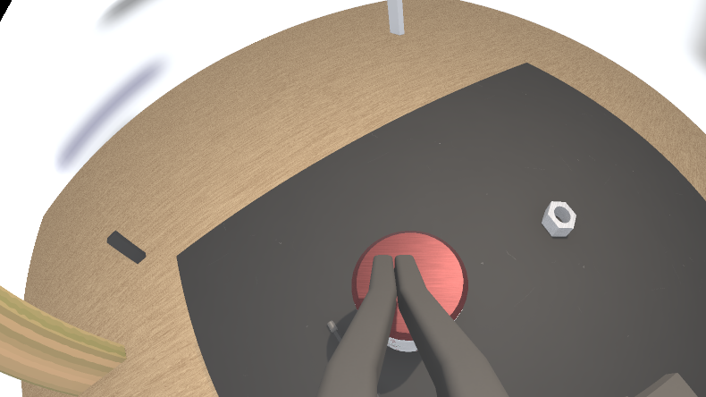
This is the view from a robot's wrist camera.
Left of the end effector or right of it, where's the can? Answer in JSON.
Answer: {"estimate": "right"}
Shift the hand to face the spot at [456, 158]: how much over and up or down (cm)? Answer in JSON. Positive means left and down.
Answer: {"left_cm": -10.6, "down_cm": -2.7}
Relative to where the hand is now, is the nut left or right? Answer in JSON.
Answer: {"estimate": "right"}
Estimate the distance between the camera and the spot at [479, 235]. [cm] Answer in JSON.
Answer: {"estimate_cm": 28.9}
